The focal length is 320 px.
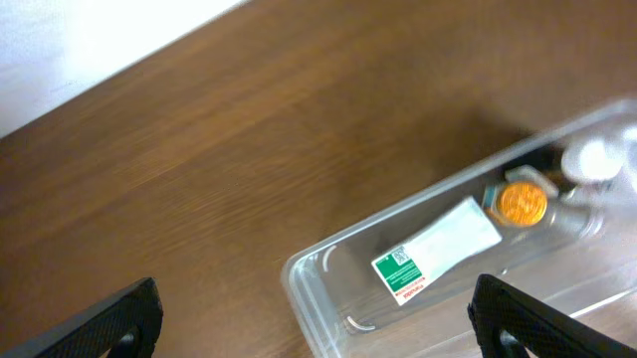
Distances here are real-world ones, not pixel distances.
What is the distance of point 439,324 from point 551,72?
0.308 meters

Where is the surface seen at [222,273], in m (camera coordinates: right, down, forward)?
(-0.116, 0.113, 0.387)

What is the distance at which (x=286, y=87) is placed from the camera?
0.394 m

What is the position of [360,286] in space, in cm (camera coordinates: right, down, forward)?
(4.7, 12.2, 36.6)

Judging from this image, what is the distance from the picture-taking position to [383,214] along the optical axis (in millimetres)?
369

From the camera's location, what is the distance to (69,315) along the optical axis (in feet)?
1.332

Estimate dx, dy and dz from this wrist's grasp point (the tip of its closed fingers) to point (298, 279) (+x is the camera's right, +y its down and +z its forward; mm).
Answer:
(-18, 55, 190)

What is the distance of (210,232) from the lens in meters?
0.392

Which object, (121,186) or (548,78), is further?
(121,186)

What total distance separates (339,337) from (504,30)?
1.307ft

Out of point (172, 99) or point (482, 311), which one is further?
point (172, 99)

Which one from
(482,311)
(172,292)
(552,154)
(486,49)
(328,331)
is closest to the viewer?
(482,311)

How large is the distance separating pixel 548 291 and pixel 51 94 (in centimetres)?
63.1

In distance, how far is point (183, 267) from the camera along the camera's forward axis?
1.288ft

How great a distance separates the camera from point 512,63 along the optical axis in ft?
1.194

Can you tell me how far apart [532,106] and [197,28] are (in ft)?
1.361

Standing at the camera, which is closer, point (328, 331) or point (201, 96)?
point (328, 331)

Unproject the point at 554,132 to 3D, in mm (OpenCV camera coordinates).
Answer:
(259, -52, 352)

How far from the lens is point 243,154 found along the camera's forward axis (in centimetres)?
39.4

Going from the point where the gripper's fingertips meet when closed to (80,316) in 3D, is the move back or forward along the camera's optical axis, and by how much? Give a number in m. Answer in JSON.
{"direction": "back", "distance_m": 0.025}

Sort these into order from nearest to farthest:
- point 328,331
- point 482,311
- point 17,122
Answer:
point 482,311, point 328,331, point 17,122

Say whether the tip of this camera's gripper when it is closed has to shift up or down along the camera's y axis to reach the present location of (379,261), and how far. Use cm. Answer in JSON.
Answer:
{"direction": "down", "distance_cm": 5.0}

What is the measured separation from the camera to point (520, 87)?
361 millimetres

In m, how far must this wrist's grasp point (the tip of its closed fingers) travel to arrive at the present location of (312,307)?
0.211

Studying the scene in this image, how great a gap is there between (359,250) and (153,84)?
334 mm

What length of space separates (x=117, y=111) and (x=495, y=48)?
0.472m

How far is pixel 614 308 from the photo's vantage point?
1.096 feet
